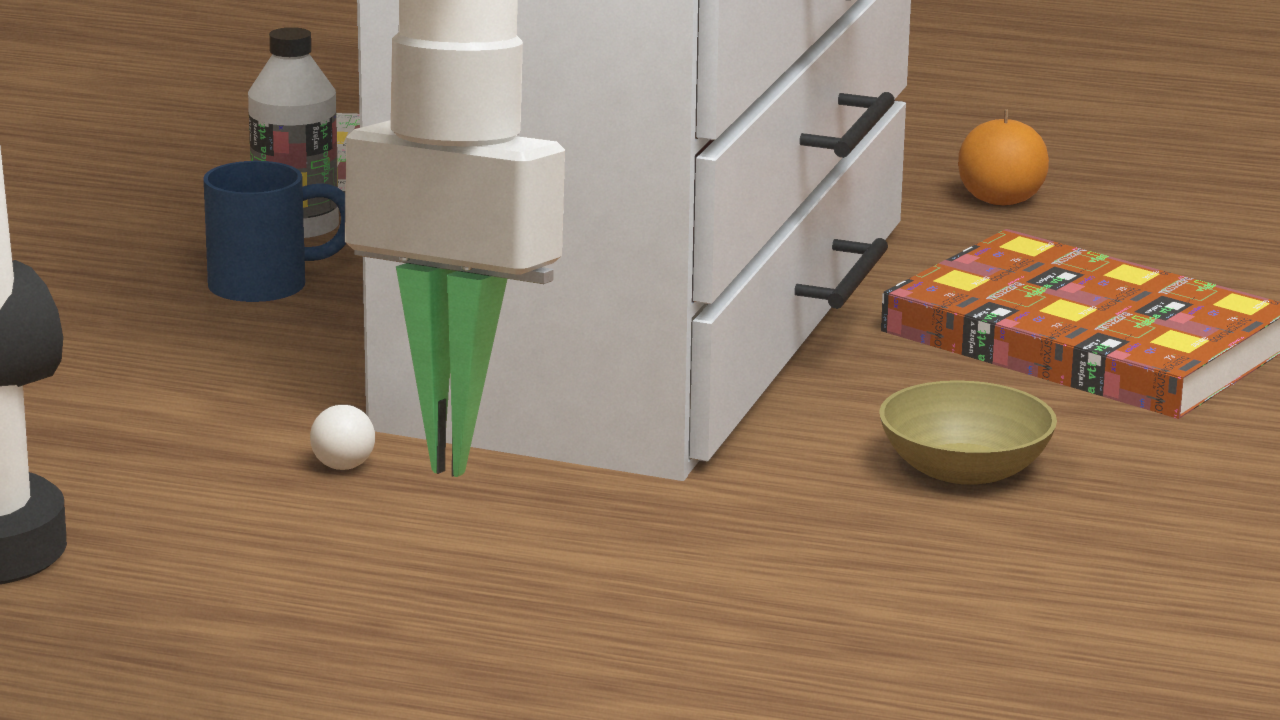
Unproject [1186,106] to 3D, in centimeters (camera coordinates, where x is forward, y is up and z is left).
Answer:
(266.5, 20.8, -44.9)

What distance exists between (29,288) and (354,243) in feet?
1.222

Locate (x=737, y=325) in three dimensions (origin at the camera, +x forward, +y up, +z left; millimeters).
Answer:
(2010, 21, -60)

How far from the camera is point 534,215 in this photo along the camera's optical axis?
1.479m

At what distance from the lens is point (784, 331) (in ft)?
6.947

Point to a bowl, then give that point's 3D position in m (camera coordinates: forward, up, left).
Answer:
[967, 429], at (2.040, -0.044, -0.206)

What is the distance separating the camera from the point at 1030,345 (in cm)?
213.9

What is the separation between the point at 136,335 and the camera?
2.189m

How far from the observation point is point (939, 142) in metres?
2.574

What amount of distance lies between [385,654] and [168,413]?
35.8 cm

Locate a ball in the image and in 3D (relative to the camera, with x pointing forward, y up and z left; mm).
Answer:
(342, 437), at (1973, -47, 181)

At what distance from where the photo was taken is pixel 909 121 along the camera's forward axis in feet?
8.599

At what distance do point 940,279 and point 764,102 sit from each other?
0.269 meters

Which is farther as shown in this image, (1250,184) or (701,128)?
(1250,184)

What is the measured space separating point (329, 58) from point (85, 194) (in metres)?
0.373

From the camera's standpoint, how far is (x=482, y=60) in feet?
4.815

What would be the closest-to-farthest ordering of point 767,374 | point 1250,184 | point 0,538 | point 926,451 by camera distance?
point 0,538
point 926,451
point 767,374
point 1250,184

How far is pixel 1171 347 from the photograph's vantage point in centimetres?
211.8

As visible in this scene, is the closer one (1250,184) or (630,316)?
(630,316)
